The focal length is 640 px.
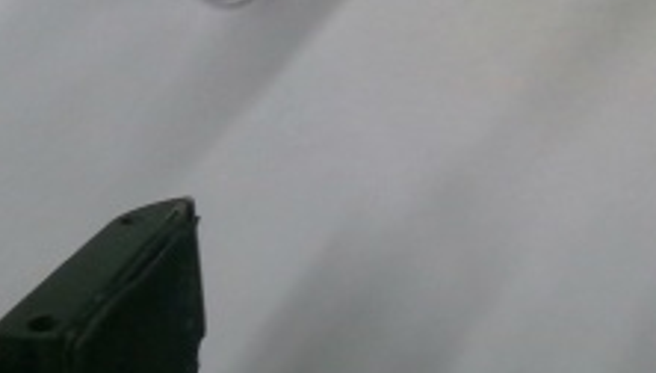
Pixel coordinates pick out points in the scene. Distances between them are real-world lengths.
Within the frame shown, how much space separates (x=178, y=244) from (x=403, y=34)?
0.344 feet

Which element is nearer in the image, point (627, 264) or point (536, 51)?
point (627, 264)

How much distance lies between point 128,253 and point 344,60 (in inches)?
4.00

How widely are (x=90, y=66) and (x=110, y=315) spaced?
113mm

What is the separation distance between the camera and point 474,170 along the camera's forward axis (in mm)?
155

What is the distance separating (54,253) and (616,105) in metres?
0.14

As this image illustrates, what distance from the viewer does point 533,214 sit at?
0.15 m

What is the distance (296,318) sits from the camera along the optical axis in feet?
0.46

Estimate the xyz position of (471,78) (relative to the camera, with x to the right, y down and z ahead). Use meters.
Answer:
(0.038, -0.028, 0.165)

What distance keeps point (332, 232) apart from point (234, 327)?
0.099 feet

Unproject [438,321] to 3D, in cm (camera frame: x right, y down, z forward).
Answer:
(2.5, 3.0, 14.0)

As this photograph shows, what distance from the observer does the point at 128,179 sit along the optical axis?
15.5 centimetres

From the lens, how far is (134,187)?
15.4 centimetres

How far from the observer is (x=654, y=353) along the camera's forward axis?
0.14 metres

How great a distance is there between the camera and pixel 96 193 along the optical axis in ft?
0.50

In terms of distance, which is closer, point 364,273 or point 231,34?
point 364,273

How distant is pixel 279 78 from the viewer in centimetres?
16.5

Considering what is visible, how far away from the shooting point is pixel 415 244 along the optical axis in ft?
0.48

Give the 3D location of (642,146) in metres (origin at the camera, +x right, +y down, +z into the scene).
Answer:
(0.080, -0.010, 0.157)
